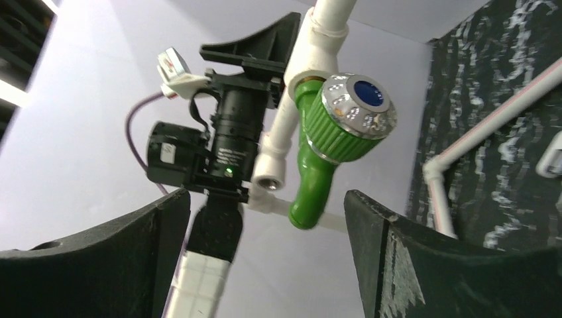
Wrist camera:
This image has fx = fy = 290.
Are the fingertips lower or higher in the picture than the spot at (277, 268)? In the picture, the fingertips appear higher than the spot at (277, 268).
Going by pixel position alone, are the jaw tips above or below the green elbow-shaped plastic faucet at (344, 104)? In the picture, the jaw tips are below the green elbow-shaped plastic faucet at (344, 104).
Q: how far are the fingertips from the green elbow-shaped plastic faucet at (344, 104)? The straight-line distance between the gripper tips and the green elbow-shaped plastic faucet at (344, 104) is 2.4 inches.
